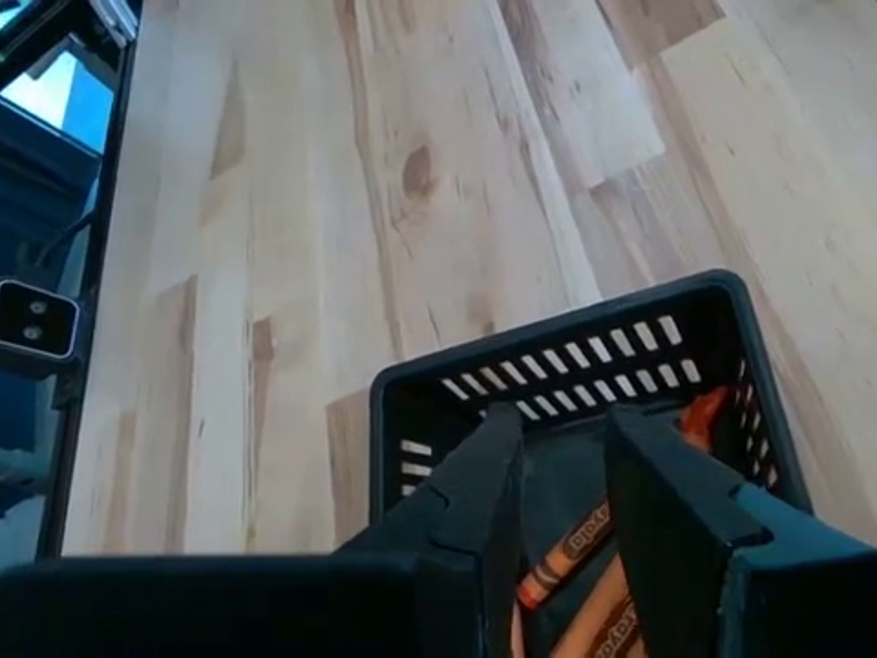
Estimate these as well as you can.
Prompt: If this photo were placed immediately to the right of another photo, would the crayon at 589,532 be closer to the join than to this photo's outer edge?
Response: No.

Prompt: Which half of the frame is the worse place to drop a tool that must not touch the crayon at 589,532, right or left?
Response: Right.

